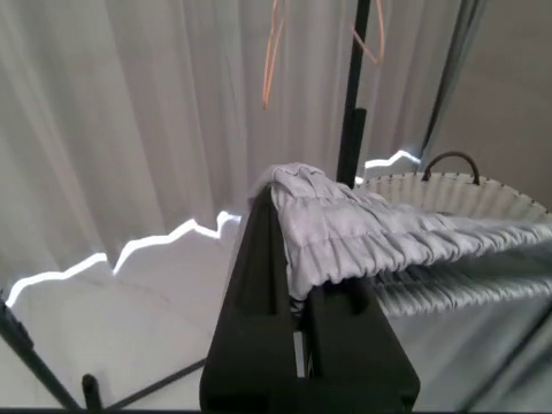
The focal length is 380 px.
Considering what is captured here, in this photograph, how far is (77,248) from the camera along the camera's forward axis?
1.371 m

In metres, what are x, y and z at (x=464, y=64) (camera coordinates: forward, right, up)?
(1.605, 0.785, 0.595)

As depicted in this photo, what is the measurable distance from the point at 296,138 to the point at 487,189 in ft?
2.630

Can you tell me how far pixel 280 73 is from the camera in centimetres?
141.0

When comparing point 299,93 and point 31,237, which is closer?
point 31,237

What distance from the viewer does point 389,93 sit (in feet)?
5.881

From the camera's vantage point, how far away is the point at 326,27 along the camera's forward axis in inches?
56.36

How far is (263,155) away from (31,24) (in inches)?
36.46

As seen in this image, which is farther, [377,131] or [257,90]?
[377,131]

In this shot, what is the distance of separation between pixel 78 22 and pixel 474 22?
4.758 ft

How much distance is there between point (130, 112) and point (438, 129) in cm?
136.1

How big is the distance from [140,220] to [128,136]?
0.370 metres

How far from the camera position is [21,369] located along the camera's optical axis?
109.6cm

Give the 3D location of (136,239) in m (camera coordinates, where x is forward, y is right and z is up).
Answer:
(1.499, -0.572, -0.135)

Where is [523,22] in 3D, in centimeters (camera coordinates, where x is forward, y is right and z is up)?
(137.3, 87.8, 65.6)

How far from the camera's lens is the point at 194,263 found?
57.00 inches

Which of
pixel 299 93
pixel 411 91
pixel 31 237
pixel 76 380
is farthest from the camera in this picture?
pixel 411 91

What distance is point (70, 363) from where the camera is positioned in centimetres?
111.9

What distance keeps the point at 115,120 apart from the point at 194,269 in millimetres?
614

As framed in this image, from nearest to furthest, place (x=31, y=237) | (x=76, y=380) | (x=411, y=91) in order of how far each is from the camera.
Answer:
(x=76, y=380)
(x=31, y=237)
(x=411, y=91)

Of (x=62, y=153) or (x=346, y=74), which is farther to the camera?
(x=346, y=74)

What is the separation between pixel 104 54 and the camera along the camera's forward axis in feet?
3.522

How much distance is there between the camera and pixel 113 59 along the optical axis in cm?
109.4
